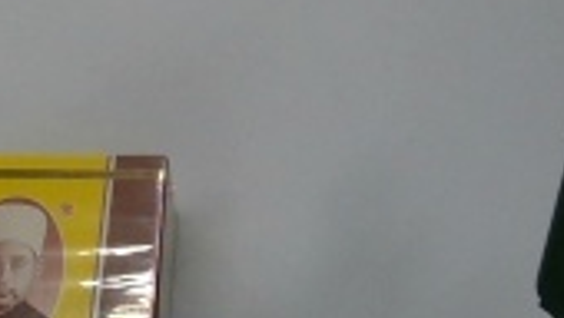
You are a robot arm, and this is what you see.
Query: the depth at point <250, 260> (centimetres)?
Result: 15.6 cm
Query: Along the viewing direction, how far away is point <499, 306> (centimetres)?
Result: 15.5 cm
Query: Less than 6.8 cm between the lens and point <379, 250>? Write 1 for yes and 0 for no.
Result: 0
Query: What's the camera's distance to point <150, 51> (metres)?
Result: 0.187 m
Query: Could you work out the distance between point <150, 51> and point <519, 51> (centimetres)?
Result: 9.1 cm
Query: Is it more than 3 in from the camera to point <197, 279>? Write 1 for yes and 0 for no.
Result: 1
